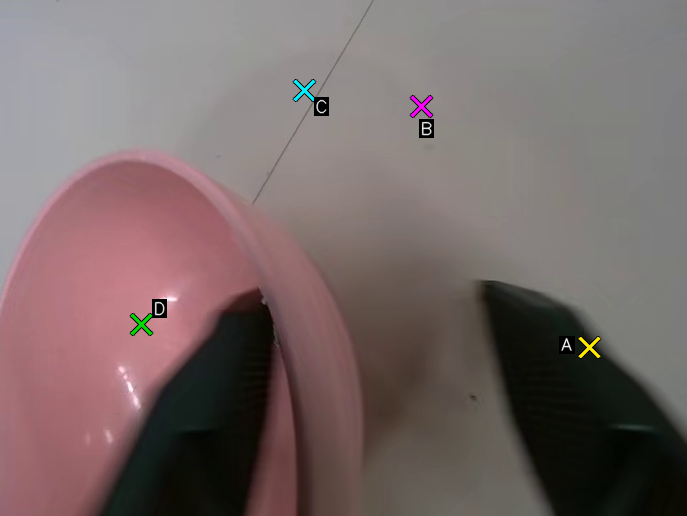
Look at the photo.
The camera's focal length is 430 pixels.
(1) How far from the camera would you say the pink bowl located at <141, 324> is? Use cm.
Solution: 16 cm
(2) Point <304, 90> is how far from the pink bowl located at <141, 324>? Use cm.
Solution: 11 cm
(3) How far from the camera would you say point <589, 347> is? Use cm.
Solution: 7 cm
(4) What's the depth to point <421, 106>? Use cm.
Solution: 13 cm
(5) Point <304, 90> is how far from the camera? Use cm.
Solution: 16 cm
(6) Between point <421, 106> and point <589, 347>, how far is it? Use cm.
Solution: 9 cm
